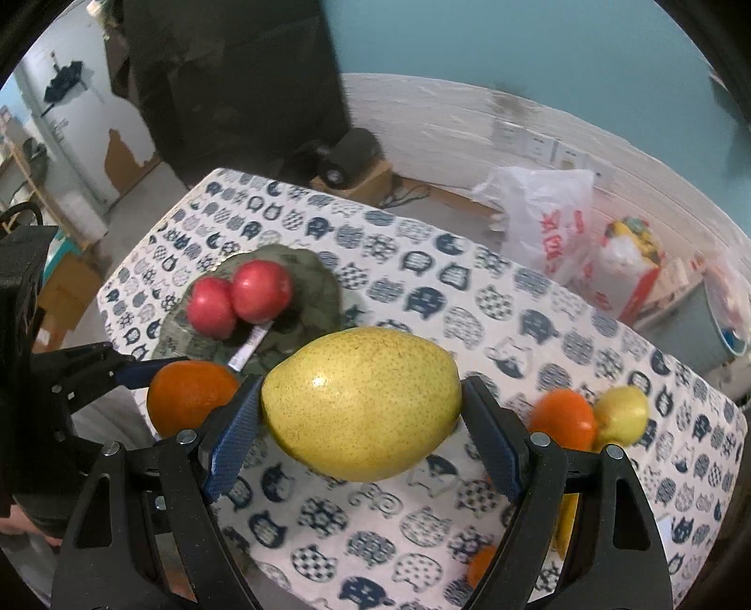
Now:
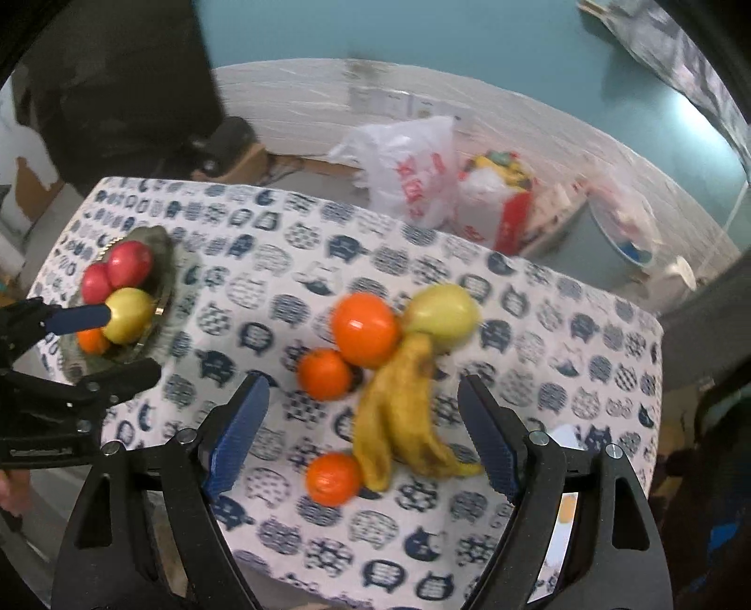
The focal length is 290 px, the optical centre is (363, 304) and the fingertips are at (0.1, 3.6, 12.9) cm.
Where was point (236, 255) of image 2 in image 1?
[421, 313]
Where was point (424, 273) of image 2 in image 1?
[604, 366]
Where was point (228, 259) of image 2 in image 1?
[407, 314]
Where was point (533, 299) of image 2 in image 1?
[677, 400]
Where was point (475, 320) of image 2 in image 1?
[645, 426]
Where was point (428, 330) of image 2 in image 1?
[618, 436]
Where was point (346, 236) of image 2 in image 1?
[539, 313]
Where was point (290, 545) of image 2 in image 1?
out of view
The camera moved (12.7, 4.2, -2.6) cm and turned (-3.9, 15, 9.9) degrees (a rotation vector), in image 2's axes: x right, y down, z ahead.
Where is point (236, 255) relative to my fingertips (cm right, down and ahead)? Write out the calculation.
Match in image 1: (421, 313)
Lens distortion: too large to triangulate
Estimated depth ≈ 30.8 cm
Right of the camera ≈ -14.5 cm
Down from the camera ≈ -5.5 cm
Offset = (right, down, depth) - fingertips = (-14.5, -5.5, 30.8) - (0.1, 3.6, 12.9) = (-14.6, -9.1, 17.9) cm
Between the fingers? no
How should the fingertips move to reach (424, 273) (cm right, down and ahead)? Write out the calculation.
Match in image 1: (604, 366)
Lens distortion: too large to triangulate
Estimated depth ≈ 30.8 cm
Right of the camera = (x - centre x) · depth / focal length = (424 - 363) · 30.8 / 290 = 6.5 cm
Down from the camera = (y - centre y) · depth / focal length = (273 - 304) · 30.8 / 290 = -3.3 cm
Offset = (right, down, depth) - fingertips = (6.5, -3.3, 30.8) - (0.1, 3.6, 12.9) = (6.4, -6.9, 17.9) cm
Between the fingers? no
